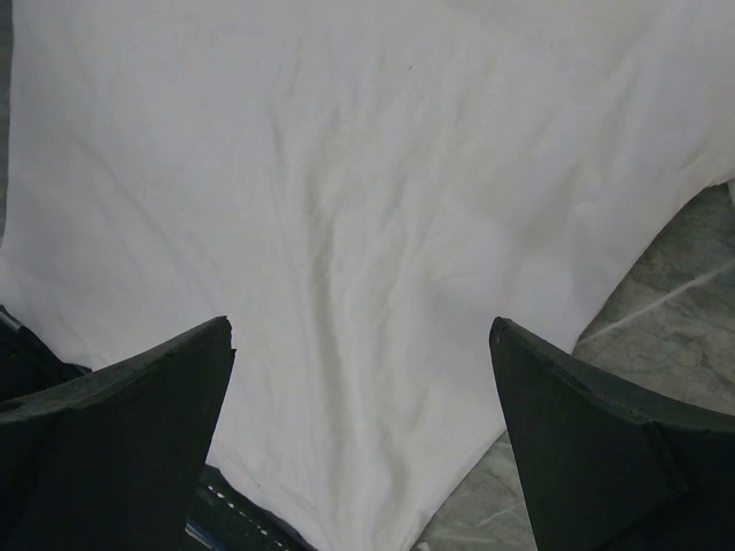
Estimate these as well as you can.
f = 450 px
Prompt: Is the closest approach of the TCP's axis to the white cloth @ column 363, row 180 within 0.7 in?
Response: no

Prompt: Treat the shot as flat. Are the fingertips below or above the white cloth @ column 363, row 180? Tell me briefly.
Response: The fingertips appear below the white cloth @ column 363, row 180 in the shot.

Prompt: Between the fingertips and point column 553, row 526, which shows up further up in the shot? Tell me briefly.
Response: In the shot, the fingertips appear further up.

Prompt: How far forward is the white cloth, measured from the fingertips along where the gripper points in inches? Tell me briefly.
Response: The white cloth: 5 in.

